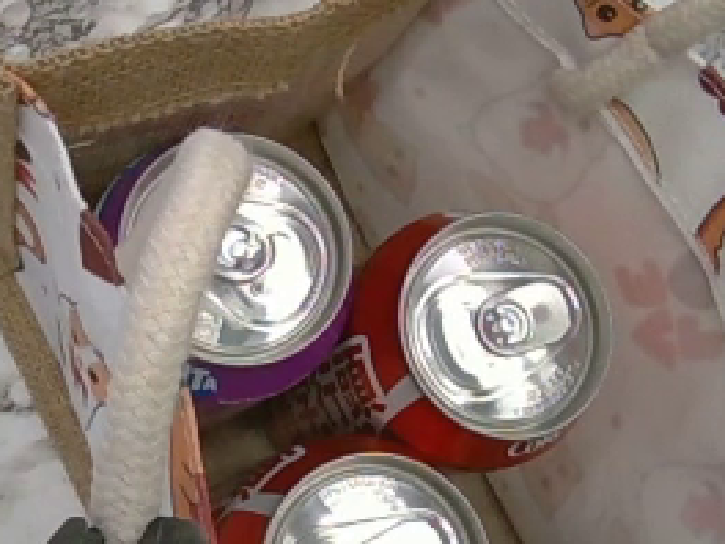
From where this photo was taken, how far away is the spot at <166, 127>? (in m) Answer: I'd estimate 0.241 m.
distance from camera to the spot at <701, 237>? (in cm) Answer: It's 27.4 cm away.
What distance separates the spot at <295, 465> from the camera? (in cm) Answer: Approximately 24.4 cm.
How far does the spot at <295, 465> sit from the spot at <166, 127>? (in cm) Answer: My estimate is 8.1 cm.
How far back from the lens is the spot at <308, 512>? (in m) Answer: Approximately 0.234 m.
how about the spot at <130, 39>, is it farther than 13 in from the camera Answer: Nope
